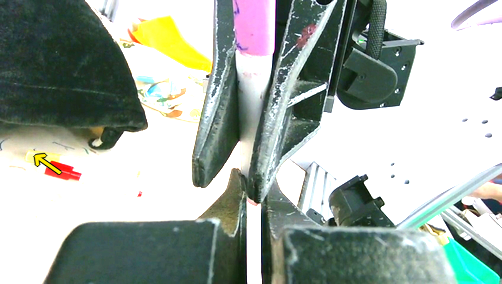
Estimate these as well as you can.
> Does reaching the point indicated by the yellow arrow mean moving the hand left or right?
left
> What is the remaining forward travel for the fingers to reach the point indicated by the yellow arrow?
~8.6 centimeters
